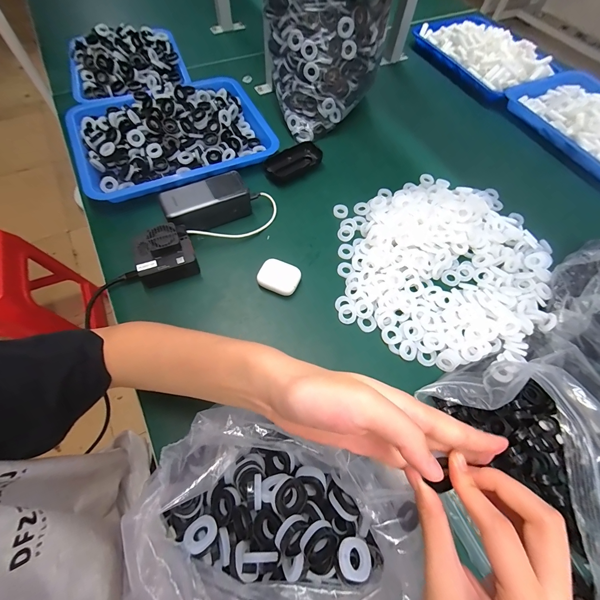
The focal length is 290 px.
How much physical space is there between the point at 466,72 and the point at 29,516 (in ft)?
3.477

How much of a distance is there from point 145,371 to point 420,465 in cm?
23.6

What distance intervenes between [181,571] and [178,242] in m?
0.344

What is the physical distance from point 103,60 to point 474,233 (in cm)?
73.7

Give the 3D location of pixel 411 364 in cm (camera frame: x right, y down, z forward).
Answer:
(14.8, 8.5, 38.9)

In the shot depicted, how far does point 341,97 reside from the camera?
22.07 inches

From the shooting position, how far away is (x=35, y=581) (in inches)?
8.85

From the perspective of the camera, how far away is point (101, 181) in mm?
466

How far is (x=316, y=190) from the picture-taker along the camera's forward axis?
52.7cm

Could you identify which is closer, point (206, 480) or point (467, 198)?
point (206, 480)

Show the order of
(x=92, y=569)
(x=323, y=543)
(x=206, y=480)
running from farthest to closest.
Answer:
(x=92, y=569)
(x=206, y=480)
(x=323, y=543)

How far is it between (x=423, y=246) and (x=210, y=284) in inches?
12.79

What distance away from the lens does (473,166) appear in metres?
0.644

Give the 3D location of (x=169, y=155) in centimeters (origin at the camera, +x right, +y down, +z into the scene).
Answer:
(-22.1, -24.6, 49.7)

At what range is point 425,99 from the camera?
67.1cm

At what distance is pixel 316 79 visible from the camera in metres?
0.516

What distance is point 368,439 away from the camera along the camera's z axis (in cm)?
19.9

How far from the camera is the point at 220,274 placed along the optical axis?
424mm

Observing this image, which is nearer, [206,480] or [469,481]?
[469,481]

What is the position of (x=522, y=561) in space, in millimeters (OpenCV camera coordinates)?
(115, 135, 151)

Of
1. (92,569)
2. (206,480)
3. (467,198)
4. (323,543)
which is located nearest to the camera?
(323,543)

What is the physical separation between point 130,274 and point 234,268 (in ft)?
0.466

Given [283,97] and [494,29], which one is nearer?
[283,97]
